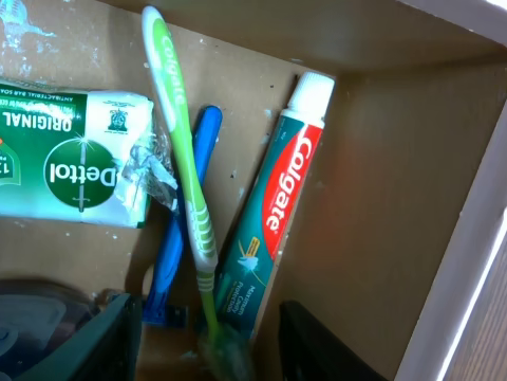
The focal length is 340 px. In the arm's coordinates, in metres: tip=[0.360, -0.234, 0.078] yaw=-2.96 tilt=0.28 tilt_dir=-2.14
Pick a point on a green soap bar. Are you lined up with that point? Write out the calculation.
Green soap bar: pixel (18, 148)
Where the gripper would land: (177, 227)
Error right in the image ≈ -0.060 m
Error up in the image ≈ 0.040 m
Image right, in the arm's axes = (cos(yaw), sin(yaw)) = (cos(-2.96), sin(-2.96)) = (-0.984, -0.181)
Image up, in the arm's axes = (-sin(yaw), cos(yaw)) = (0.181, -0.984)
Move = error right × image right + error up × image up = -0.060 × (-0.984, -0.181) + 0.040 × (0.181, -0.984) = (0.066, -0.028) m
New position = tip + move = (0.360, -0.234) + (0.066, -0.028) = (0.426, -0.262) m
Length of the move = √(0.066² + (-0.028)²) = 0.072 m
Lined up (within 0.02 m)? 0.072 ≥ 0.02, so no
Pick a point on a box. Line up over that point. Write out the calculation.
Box: pixel (435, 65)
Where the gripper would land: (177, 227)
Error right in the image ≈ 0.085 m
Error up in the image ≈ 0.071 m
Image right, in the arm's axes = (cos(yaw), sin(yaw)) = (cos(-2.96), sin(-2.96)) = (-0.984, -0.181)
Image up, in the arm's axes = (-sin(yaw), cos(yaw)) = (0.181, -0.984)
Move = error right × image right + error up × image up = 0.085 × (-0.984, -0.181) + 0.071 × (0.181, -0.984) = (-0.071, -0.085) m
New position = tip + move = (0.360, -0.234) + (-0.071, -0.085) = (0.289, -0.319) m
Length of the move = √((-0.071)² + (-0.085)²) = 0.111 m
Lined up already (within 0.02 m)? 0.111 ≥ 0.02, so no
